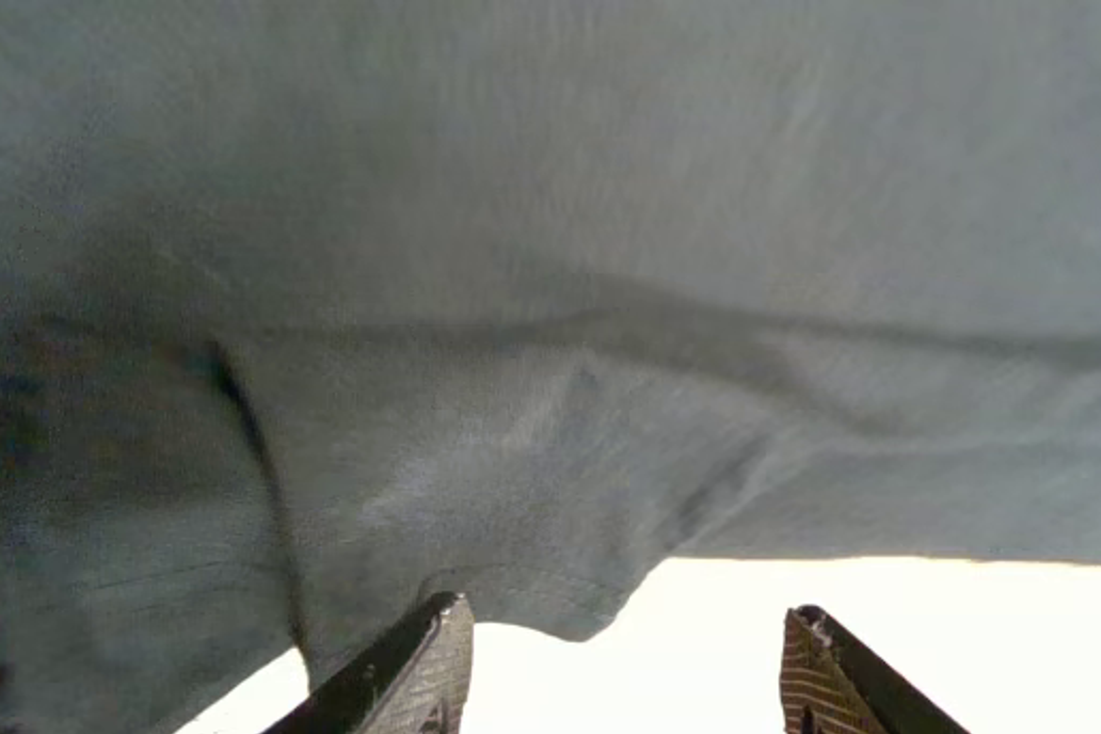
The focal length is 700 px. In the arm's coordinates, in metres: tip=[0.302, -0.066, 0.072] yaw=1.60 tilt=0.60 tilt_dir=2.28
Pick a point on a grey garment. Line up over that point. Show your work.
Grey garment: at (570, 289)
Where the gripper would land: (468, 494)
Gap right in the image ≈ 0.026 m
Gap up in the image ≈ 0.050 m
Image right, in the arm's axes = (cos(yaw), sin(yaw)) = (cos(1.60), sin(1.60)) = (-0.029, 1.000)
Image up, in the arm's axes = (-sin(yaw), cos(yaw)) = (-1.000, -0.029)
Move = gap right * image right + gap up * image up = 0.026 * (-0.029, 1.000) + 0.050 * (-1.000, -0.029) = (-0.051, 0.025) m
Target = tip + move = (0.302, -0.066) + (-0.051, 0.025) = (0.251, -0.041) m
Distance to move = sqrt((-0.051)^2 + 0.025^2) = 0.057 m
Lined up before the move (within 0.02 m)? 0.057 >= 0.02, so no
